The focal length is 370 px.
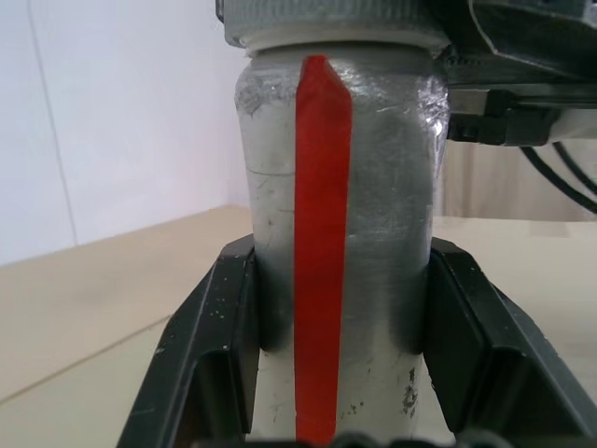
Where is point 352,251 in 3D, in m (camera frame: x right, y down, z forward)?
(0.009, 0.005, 0.068)

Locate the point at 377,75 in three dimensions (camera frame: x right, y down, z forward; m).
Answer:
(0.013, -0.025, 0.061)

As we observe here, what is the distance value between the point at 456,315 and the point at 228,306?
0.136 ft

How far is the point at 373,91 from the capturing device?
61mm

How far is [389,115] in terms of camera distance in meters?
0.062

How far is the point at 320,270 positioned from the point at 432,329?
0.030m

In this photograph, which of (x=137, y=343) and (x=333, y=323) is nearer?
(x=333, y=323)

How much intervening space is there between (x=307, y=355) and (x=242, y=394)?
1.7cm

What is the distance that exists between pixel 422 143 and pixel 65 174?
2.478 ft

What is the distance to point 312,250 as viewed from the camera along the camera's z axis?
68 mm

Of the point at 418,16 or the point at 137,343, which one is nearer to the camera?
the point at 418,16

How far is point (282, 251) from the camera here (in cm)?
7.2

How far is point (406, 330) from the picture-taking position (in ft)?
0.256

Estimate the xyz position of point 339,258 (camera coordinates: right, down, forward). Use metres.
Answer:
(0.007, 0.006, 0.068)

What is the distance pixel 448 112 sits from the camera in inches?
2.75

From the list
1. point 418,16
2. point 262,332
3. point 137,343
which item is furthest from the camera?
point 137,343

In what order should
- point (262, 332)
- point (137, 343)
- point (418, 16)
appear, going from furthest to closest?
point (137, 343) → point (262, 332) → point (418, 16)

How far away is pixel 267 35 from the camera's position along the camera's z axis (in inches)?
2.45

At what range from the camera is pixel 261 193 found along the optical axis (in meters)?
0.072

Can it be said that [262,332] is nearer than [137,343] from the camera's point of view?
Yes

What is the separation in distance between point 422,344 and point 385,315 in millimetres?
17

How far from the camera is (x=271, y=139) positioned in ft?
0.215
